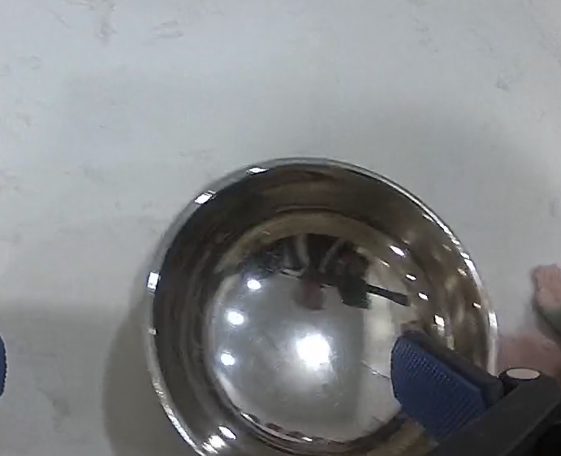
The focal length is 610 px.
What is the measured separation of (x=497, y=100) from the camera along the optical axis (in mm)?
387

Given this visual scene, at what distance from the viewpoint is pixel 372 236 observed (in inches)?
9.18

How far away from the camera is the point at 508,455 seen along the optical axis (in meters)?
0.078

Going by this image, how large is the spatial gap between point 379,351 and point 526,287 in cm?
13.6

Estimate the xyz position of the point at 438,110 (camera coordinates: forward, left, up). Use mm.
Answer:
(364, -99, 71)

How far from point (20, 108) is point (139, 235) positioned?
9.5 centimetres

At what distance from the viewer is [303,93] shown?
13.39 inches

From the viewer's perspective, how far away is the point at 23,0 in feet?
1.056

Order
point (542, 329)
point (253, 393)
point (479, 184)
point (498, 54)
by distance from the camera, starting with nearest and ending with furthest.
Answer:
point (253, 393) → point (542, 329) → point (479, 184) → point (498, 54)

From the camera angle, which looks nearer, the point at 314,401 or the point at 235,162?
the point at 314,401

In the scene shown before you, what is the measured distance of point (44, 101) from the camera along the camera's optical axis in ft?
0.960

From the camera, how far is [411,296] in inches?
9.20

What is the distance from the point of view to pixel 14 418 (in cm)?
21.9

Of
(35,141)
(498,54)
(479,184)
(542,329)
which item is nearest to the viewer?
(35,141)

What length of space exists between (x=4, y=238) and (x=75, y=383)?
0.244 feet

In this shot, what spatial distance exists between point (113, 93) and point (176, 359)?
0.563 feet

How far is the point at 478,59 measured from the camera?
15.84 inches

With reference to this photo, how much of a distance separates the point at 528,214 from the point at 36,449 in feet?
0.960

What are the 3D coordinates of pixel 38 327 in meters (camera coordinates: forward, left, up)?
(0.239, 0.101, -0.043)

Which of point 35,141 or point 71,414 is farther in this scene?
point 35,141

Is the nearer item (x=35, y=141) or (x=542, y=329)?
(x=35, y=141)

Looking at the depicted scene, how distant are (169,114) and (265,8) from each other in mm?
112

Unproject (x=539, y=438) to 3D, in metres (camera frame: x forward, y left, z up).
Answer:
(0.088, -0.042, -0.034)
